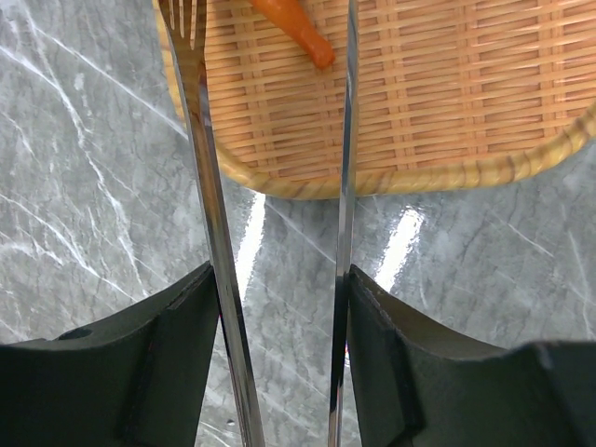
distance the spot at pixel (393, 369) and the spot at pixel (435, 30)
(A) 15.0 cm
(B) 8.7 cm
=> (A)
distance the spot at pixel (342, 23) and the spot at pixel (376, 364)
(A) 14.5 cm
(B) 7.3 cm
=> (A)
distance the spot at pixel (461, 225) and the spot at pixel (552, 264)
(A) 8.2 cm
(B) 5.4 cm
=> (B)
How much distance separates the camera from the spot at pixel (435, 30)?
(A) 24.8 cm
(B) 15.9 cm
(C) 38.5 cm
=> (B)
